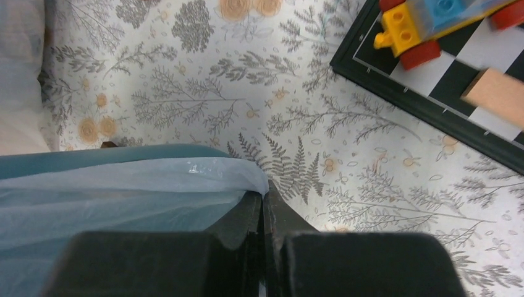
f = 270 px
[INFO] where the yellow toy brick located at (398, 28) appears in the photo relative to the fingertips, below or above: Above.
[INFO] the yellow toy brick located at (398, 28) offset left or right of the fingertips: 4.0 in to the right.
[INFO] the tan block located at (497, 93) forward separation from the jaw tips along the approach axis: 3.0 in.
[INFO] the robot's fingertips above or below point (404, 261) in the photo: Above.
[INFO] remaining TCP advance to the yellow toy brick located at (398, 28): 4.6 in.
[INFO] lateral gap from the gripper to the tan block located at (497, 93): 6.8 in to the right.
